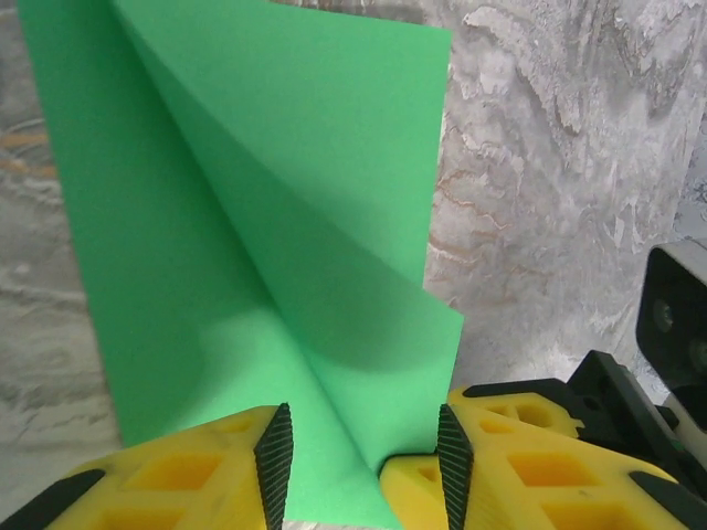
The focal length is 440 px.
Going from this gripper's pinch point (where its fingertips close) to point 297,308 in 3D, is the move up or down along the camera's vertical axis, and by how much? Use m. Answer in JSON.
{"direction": "up", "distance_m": 0.024}

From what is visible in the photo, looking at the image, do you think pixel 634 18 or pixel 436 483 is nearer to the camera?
pixel 436 483

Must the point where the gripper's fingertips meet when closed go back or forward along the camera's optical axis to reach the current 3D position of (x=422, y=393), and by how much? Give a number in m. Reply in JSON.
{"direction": "forward", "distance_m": 0.037}

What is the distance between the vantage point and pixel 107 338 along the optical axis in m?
0.081

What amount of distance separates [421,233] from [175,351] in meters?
0.085

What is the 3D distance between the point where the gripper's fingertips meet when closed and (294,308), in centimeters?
3.5

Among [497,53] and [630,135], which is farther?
[630,135]

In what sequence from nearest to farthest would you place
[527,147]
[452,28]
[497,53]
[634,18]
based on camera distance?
[452,28] < [497,53] < [527,147] < [634,18]

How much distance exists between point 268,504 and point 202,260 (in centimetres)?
4.9

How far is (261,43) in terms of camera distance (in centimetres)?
8.7

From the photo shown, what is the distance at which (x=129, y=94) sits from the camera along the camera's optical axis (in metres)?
0.073

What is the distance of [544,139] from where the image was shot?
0.638 ft

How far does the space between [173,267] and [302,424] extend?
0.205ft

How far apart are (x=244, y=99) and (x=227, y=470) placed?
69 millimetres

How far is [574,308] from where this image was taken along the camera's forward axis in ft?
0.969

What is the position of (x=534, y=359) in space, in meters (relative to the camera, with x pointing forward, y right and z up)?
(0.260, 0.105, -0.056)

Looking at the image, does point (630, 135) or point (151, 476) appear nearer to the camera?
point (151, 476)

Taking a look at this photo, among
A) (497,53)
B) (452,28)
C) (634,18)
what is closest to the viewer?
(452,28)

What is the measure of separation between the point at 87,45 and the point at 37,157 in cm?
1.9

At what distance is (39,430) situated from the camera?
0.251 feet

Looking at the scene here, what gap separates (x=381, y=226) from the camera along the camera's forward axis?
0.423 ft

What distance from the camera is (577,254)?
270 mm

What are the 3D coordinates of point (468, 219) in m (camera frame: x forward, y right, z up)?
(0.164, 0.042, 0.018)

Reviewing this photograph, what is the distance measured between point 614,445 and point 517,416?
0.099 ft

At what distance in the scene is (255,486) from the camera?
66mm

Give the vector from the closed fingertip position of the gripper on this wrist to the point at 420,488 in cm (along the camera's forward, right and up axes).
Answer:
(3.7, 1.7, -3.2)

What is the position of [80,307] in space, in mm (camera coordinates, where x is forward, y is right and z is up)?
(76, -49, -7)
